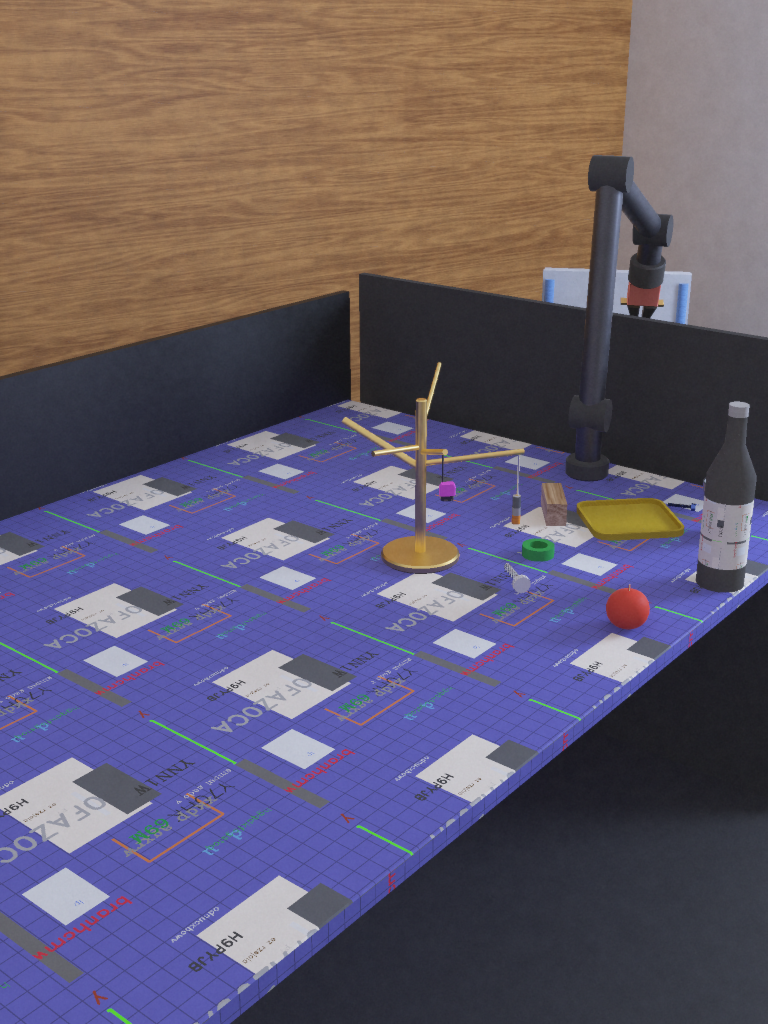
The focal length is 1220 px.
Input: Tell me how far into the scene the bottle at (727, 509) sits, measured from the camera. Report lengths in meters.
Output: 1.90 metres
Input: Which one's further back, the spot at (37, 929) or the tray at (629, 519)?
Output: the tray at (629, 519)
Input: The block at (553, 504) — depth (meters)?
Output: 2.19 metres
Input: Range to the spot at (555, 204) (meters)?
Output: 5.02 metres
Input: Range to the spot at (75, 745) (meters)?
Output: 1.55 metres
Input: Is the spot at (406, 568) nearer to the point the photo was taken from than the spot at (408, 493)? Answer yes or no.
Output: yes
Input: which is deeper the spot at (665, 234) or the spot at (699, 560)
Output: the spot at (665, 234)
